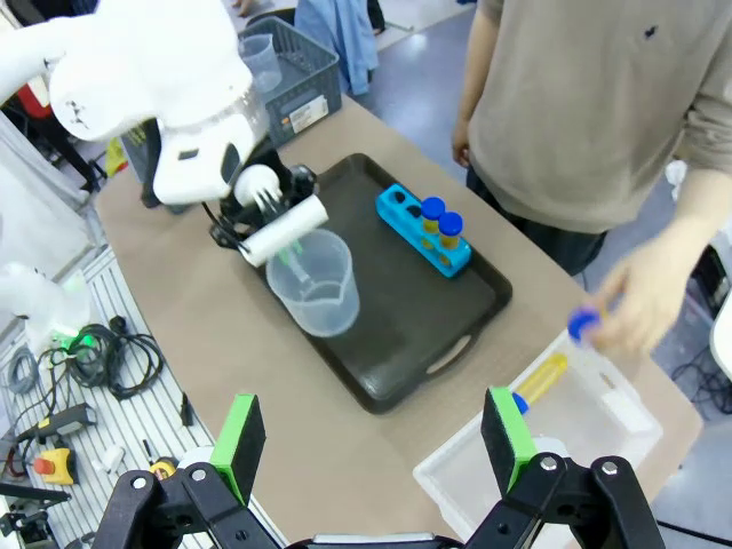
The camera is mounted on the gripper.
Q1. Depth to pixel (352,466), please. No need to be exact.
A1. 22 inches

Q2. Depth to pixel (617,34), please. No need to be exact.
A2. 15 inches

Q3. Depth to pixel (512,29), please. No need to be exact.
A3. 19 inches

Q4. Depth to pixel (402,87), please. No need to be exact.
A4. 85 inches

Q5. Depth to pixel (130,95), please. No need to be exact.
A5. 10 inches

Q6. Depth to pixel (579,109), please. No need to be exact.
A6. 19 inches

